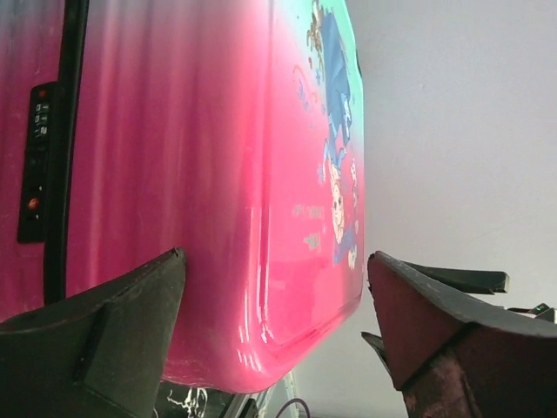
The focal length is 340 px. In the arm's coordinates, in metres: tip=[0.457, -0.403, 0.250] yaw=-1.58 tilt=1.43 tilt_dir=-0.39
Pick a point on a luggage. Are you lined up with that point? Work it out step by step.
Luggage: at (204, 132)
Going straight down, the gripper lands at: (261, 256)
Error right in the picture ~ -0.025 m
Error up in the picture ~ 0.052 m
Picture right, in the arm's axes = (cos(yaw), sin(yaw)) = (cos(-1.58), sin(-1.58)) = (-0.009, -1.000)
Picture up, in the arm's axes = (-sin(yaw), cos(yaw)) = (1.000, -0.009)
Move = error right * picture right + error up * picture up = -0.025 * (-0.009, -1.000) + 0.052 * (1.000, -0.009) = (0.052, 0.025) m
New position = tip + move = (0.457, -0.403) + (0.052, 0.025) = (0.509, -0.378) m
Distance to move = sqrt(0.052**2 + 0.025**2) = 0.058 m
Lined up (within 0.02 m)? 0.058 >= 0.02, so no
